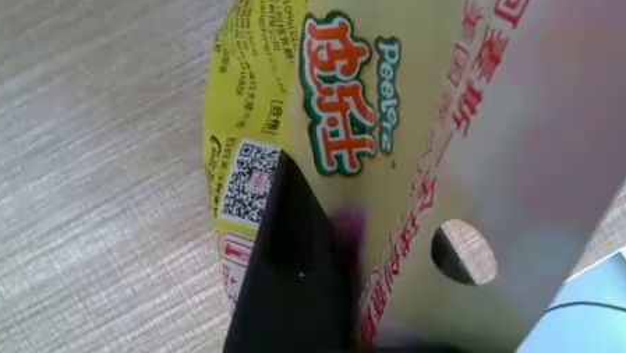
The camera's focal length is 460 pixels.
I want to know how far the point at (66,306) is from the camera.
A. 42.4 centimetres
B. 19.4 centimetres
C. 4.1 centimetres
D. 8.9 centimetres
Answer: B.
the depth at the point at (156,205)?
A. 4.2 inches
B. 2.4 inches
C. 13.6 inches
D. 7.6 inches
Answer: D.
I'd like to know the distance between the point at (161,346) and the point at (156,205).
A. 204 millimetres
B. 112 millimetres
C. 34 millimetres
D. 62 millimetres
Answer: D.
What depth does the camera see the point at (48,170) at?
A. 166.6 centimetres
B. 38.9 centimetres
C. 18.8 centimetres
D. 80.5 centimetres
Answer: C.
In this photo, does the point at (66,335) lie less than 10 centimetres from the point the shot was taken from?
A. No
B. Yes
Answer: A.
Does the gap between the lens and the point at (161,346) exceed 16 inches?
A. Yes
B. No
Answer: B.
